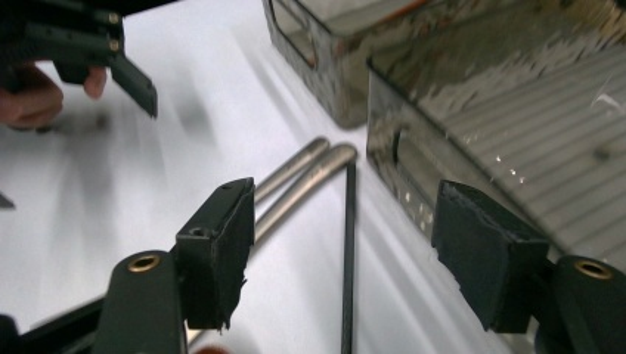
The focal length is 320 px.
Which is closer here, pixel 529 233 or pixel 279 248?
pixel 529 233

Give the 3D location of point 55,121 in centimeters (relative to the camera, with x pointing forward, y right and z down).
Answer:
(28.4, -23.0, -5.0)

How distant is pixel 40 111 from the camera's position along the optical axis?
0.229 meters

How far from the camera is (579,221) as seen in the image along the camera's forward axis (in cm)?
17.6

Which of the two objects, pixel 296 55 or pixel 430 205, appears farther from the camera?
pixel 296 55

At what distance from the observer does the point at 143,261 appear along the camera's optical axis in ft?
0.221

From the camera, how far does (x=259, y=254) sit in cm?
18.7

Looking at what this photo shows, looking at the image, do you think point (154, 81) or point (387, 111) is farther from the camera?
point (154, 81)

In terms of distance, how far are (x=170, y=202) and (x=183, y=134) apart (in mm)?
64

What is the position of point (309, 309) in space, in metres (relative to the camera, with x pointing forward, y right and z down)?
(0.166, -0.002, 0.068)

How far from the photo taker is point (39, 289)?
190mm

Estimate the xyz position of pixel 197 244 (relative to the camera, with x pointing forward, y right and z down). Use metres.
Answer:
(0.066, -0.024, 0.014)

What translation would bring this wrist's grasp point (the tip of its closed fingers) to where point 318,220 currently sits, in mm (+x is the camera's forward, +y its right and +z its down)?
(83, -6, 20)

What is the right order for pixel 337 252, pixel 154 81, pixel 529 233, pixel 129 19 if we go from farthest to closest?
pixel 129 19 > pixel 154 81 > pixel 337 252 > pixel 529 233

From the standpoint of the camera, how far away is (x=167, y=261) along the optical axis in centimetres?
6.6

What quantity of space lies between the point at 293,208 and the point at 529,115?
179mm

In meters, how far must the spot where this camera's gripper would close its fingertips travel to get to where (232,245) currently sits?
0.046

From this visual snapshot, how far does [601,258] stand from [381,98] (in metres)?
0.140

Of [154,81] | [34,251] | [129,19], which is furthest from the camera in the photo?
[129,19]

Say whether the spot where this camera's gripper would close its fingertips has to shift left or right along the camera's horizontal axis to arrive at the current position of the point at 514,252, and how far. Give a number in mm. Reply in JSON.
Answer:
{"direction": "right", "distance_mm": 32}

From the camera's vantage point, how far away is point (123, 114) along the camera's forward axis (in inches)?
11.04

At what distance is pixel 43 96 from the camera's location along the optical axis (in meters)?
0.226

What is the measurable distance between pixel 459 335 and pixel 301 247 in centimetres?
9.1

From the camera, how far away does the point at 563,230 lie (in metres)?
0.174

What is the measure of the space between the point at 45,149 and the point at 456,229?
317 mm

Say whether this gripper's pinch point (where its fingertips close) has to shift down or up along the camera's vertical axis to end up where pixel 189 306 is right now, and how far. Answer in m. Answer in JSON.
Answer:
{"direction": "down", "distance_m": 0.021}

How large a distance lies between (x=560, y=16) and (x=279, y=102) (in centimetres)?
20.1
